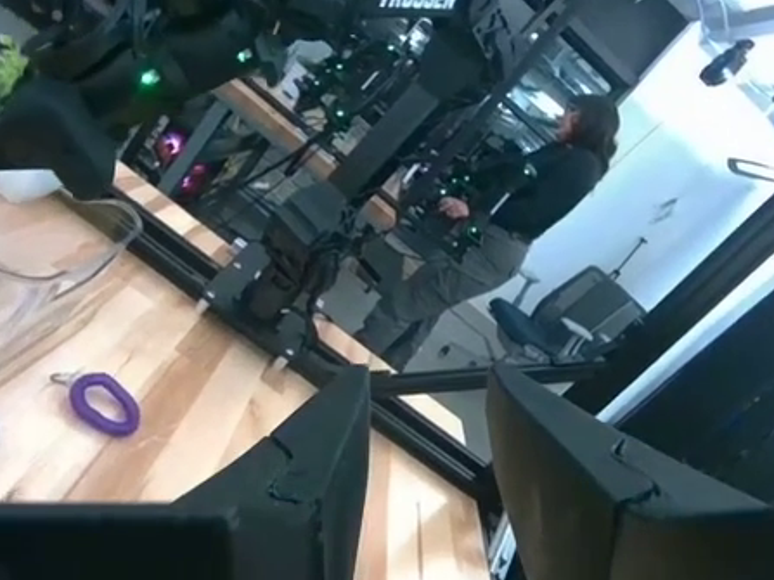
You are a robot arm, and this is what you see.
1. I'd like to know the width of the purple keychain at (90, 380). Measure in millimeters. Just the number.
41
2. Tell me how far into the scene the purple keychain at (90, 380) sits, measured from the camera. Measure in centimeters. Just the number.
43.0
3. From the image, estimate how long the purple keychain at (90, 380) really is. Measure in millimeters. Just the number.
62
